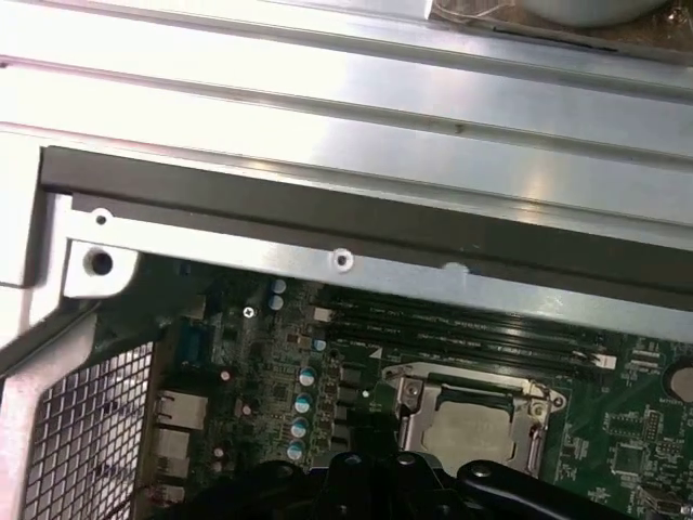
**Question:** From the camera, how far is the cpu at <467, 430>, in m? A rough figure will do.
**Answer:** 0.23 meters

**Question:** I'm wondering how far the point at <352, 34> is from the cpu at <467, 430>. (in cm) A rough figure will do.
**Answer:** 24 centimeters

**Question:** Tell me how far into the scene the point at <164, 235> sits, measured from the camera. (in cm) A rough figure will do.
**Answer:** 9 centimeters

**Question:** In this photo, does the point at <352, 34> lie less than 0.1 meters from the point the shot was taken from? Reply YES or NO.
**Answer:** NO

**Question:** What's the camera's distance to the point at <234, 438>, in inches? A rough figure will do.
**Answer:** 10 inches

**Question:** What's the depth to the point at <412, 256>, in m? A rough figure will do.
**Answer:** 0.09 meters

